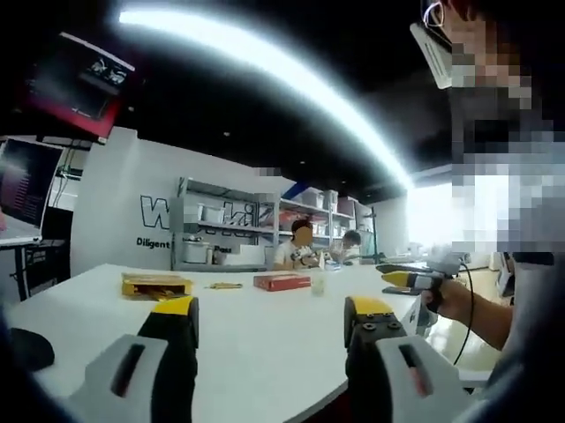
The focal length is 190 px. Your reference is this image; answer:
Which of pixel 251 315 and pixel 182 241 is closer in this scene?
pixel 251 315

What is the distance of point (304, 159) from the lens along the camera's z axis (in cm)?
364.4

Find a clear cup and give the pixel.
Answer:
(319, 283)

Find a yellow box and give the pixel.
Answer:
(156, 285)

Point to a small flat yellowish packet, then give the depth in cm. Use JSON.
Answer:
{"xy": [225, 285], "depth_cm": 77.8}

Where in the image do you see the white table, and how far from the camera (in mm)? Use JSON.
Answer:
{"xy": [256, 345], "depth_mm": 271}

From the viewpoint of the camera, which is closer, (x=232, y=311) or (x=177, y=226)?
(x=232, y=311)

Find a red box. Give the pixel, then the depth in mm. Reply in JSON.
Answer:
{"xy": [282, 281], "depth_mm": 781}

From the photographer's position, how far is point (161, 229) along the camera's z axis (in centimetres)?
239.5

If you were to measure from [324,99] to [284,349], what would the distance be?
2461mm

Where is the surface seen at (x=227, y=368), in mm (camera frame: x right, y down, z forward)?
(-71, 215, 184)

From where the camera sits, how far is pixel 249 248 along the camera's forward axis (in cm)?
263.2

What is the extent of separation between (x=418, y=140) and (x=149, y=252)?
5.140 m

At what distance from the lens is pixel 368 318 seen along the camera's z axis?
77mm

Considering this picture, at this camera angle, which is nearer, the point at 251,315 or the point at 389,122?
the point at 251,315

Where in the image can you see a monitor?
(26,185)

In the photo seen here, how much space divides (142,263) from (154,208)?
2.783ft

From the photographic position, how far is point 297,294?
2.259 ft

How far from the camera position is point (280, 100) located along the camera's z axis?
2.255 metres

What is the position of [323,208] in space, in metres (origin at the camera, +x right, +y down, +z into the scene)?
(0.988, -0.123, 4.045)

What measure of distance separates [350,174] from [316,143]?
1550mm

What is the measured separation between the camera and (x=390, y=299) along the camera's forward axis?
49.5cm

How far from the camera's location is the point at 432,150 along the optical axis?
2.882m
